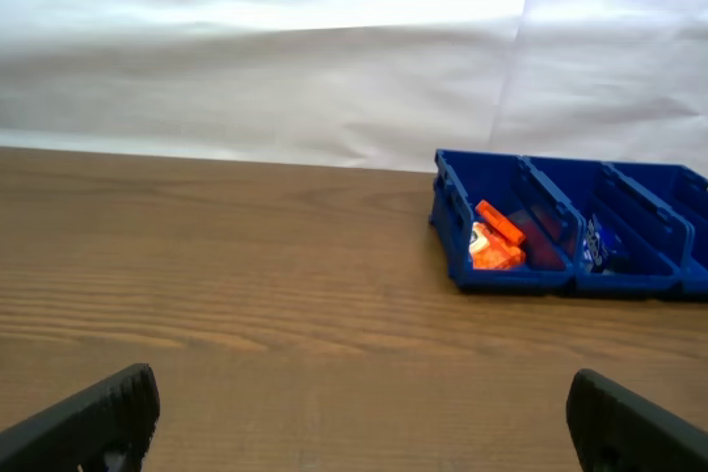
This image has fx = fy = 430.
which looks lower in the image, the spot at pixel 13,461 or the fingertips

the spot at pixel 13,461

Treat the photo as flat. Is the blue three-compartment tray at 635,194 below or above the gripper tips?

above

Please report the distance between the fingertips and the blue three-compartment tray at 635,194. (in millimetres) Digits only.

438

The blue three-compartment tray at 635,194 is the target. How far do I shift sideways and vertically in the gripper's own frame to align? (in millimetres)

right 260 / down 77

